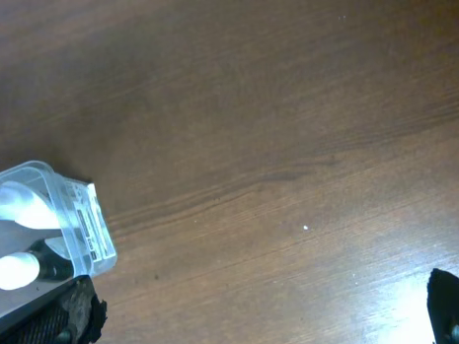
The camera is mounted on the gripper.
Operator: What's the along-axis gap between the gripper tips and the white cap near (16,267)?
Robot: About 15.2 cm along the axis.
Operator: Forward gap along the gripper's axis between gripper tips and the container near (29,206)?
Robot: 19.7 cm forward.
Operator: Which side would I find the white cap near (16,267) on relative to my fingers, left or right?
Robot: Going by the photo, left.
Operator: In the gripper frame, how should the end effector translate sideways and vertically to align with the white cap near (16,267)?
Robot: Move 21.0 cm left and 12.2 cm down.
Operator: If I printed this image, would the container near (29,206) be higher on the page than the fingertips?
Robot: Yes.
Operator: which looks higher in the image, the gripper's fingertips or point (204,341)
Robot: The gripper's fingertips are higher in the image.
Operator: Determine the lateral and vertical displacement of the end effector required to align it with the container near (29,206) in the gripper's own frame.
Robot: It's 21.6 cm left and 8.5 cm down.
